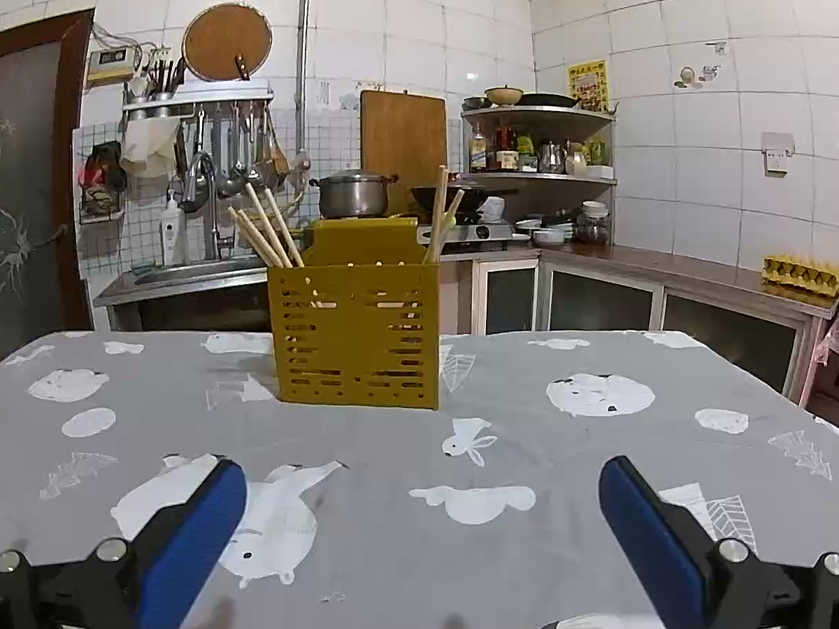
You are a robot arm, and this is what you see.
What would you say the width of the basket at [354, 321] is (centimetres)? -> Around 15.0 centimetres across.
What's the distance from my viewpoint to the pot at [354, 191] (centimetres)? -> 139.0 centimetres.
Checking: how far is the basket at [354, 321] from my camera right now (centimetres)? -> The camera is 37.1 centimetres from the basket at [354, 321].
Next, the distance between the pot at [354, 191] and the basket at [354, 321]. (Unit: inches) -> Somewhere around 44.6 inches.
